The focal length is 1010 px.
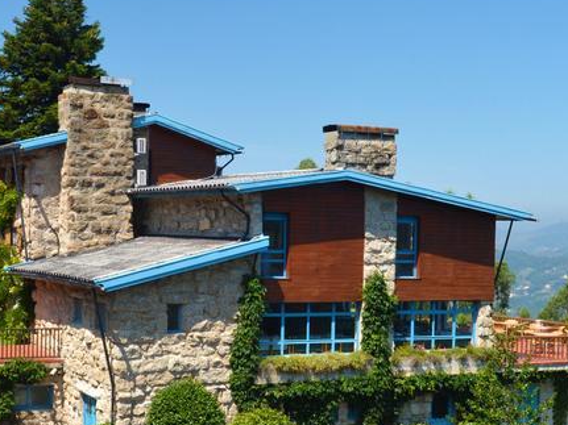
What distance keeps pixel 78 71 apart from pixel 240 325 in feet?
104

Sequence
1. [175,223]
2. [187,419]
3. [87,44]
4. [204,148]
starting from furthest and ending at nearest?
[87,44] → [204,148] → [175,223] → [187,419]

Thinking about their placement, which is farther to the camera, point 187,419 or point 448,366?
point 448,366

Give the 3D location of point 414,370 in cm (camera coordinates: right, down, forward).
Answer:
(370, 450, 2867)

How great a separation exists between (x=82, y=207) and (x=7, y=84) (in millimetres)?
28302

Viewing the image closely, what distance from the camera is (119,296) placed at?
24312mm

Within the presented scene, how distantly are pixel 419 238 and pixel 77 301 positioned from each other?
396 inches

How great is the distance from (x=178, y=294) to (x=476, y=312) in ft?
34.4

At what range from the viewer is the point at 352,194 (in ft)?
91.8

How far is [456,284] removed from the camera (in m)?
30.3

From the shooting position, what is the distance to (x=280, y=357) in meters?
26.6

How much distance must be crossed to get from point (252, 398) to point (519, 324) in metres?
11.6

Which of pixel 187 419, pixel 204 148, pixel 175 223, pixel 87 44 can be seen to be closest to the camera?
pixel 187 419

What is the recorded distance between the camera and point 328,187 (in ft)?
90.6

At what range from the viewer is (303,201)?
27.2 meters

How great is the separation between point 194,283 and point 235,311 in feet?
4.70

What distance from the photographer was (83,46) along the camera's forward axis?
180ft

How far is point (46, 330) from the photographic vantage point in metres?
27.9

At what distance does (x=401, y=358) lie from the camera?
93.2ft

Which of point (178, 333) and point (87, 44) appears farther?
point (87, 44)

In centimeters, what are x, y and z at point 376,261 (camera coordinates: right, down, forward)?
(259, 138, 2847)

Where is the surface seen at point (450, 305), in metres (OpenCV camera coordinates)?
(5.01, 2.84, 30.65)

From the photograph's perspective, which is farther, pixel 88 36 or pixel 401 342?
pixel 88 36
